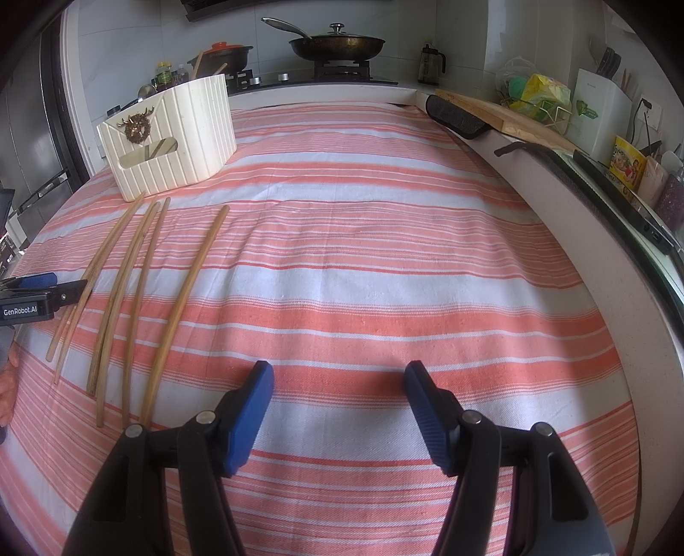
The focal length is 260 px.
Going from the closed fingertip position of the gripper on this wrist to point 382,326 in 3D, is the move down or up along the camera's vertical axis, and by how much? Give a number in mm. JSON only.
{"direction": "up", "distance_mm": 20}

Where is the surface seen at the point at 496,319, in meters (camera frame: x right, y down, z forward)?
(0.093, 0.014, 0.134)

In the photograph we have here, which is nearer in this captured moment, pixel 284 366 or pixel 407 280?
pixel 284 366

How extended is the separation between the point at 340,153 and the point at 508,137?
0.208 meters

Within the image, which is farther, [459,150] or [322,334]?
[459,150]

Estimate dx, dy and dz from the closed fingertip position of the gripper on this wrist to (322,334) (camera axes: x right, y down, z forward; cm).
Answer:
(-0.9, -1.7, 0.5)

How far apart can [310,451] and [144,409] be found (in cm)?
9.3

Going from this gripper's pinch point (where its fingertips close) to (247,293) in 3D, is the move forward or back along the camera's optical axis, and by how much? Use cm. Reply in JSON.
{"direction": "forward", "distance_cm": 2.3}

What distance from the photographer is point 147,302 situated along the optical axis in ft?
0.490

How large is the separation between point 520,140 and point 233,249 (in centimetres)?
34.1

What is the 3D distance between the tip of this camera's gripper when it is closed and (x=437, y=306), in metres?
0.065

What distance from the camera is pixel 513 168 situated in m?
0.217

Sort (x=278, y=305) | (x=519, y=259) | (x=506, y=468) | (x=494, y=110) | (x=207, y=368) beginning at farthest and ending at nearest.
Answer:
(x=494, y=110)
(x=519, y=259)
(x=278, y=305)
(x=207, y=368)
(x=506, y=468)

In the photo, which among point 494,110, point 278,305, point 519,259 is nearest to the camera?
point 278,305

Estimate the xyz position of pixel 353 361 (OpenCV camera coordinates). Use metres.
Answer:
(0.008, 0.032, 0.124)

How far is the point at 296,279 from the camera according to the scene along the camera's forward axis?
158 millimetres

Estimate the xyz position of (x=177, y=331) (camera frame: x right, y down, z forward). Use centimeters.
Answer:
(-9.6, 2.2, 13.5)

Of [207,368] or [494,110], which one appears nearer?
[207,368]

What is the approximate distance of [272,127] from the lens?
38.8cm

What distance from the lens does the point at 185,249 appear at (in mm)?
184

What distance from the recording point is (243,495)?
82mm

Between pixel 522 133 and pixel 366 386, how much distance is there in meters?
0.335

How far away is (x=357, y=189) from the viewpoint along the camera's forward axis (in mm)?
226

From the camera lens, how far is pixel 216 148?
0.254 meters

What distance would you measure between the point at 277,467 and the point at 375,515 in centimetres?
4.6

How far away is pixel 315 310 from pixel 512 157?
0.884 ft

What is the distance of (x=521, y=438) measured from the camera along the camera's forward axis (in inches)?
2.40
